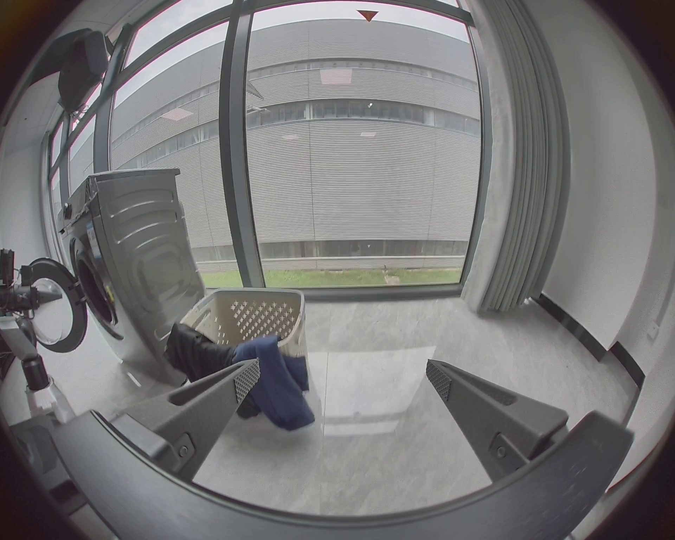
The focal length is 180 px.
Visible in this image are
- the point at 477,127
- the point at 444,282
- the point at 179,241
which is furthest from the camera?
the point at 444,282

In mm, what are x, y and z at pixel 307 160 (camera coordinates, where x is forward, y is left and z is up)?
(895, 161, 590)

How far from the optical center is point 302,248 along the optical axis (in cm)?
111.4

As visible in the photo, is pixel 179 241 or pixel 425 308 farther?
pixel 425 308

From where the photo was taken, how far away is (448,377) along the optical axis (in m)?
0.077

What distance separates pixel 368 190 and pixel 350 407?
3.368 feet

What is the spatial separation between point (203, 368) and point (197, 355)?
4.3 centimetres

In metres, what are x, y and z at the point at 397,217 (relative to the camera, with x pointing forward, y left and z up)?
(1.037, -0.358, 0.309)

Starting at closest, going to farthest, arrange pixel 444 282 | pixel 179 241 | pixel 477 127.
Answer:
pixel 179 241
pixel 477 127
pixel 444 282

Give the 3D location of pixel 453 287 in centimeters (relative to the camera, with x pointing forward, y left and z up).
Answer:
(118.7, -84.1, -13.4)

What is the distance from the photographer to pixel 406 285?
1234 millimetres

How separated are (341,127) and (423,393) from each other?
1.283m

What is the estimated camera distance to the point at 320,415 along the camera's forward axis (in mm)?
521

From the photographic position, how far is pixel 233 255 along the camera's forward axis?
1108 millimetres

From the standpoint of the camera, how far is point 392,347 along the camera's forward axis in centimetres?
80.3

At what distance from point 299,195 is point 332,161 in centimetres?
25.9

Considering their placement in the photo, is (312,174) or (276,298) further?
(312,174)

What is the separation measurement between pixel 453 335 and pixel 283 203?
1.181 m

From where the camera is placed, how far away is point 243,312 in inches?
25.71

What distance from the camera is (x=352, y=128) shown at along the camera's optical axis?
0.820m

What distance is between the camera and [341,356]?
30.31 inches

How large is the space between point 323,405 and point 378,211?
38.78 inches
